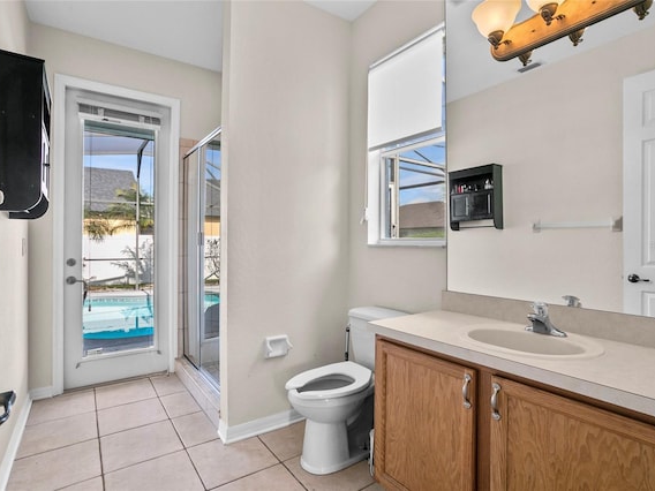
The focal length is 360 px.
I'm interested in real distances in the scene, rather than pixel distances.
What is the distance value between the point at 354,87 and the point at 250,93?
84 cm

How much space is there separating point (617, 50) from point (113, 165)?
3.29m

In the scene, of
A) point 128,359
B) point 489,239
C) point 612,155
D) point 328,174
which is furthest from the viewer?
point 128,359

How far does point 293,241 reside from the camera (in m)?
2.40

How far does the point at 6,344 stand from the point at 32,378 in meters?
1.07

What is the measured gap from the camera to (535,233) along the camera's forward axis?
5.30 feet

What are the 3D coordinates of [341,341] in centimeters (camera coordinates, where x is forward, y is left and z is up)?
(266, -10, -70)

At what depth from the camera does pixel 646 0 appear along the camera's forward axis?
1.31 m

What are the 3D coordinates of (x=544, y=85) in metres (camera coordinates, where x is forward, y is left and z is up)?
(1.58, -0.94, 0.69)

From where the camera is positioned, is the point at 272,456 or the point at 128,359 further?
the point at 128,359

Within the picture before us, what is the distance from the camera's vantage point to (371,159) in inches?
98.3

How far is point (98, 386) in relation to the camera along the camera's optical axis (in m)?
2.90

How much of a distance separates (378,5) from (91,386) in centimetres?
358

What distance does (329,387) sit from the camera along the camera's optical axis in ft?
6.97

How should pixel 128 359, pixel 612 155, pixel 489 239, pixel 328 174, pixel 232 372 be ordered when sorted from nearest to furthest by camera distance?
1. pixel 612 155
2. pixel 489 239
3. pixel 232 372
4. pixel 328 174
5. pixel 128 359

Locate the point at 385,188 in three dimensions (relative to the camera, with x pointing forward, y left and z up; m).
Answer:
(2.49, -0.40, 0.39)

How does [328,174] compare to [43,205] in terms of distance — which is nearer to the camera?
[43,205]

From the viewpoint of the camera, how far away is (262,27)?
2.22m

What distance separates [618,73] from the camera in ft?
4.52

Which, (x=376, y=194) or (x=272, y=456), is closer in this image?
(x=272, y=456)

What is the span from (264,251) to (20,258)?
1511 mm

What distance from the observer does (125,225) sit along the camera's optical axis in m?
3.03

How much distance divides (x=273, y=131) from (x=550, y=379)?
1.92 metres
